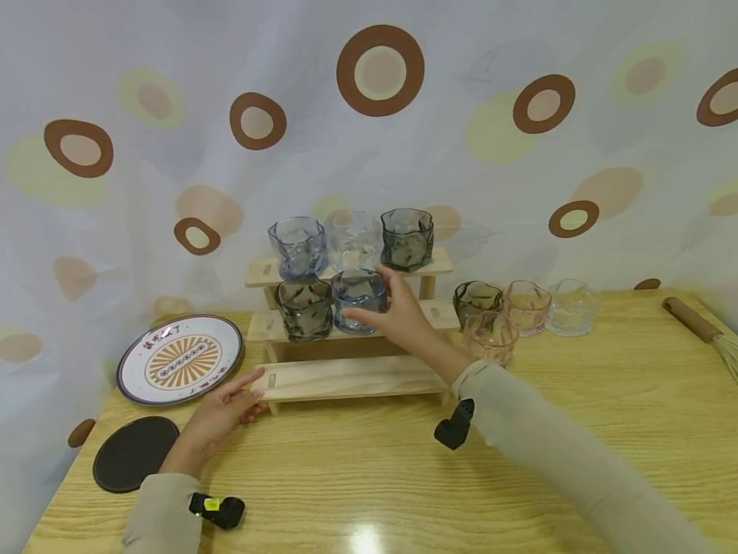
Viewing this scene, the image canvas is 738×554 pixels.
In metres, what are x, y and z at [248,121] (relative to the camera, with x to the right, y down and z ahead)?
(-0.147, -0.209, 0.460)

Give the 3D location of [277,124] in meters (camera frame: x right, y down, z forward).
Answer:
(-0.113, -0.209, 0.468)

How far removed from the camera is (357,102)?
0.463 m

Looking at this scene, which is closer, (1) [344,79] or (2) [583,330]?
(1) [344,79]

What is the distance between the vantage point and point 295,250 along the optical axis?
53.1 cm

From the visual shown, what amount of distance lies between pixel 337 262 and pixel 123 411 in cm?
40.3

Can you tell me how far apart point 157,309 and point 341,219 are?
40.8 cm

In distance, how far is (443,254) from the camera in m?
0.567

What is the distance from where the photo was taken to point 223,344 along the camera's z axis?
0.639 m

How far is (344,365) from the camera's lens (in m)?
0.547

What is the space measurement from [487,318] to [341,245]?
268mm

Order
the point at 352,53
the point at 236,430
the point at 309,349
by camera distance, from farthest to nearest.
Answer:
1. the point at 309,349
2. the point at 236,430
3. the point at 352,53

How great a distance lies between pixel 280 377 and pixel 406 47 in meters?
0.482

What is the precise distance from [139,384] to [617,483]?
618 millimetres

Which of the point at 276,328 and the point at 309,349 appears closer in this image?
the point at 276,328

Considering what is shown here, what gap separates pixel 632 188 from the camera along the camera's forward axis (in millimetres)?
569

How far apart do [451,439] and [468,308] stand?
28.3 centimetres

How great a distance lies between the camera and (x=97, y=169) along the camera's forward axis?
1.470ft

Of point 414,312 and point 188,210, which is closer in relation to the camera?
point 414,312

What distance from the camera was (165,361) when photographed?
0.623 metres

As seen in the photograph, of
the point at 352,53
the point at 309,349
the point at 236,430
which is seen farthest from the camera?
the point at 309,349

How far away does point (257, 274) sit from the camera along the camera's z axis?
21.88 inches

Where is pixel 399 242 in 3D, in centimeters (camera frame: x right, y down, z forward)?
(4.3, -5.2, 52.8)
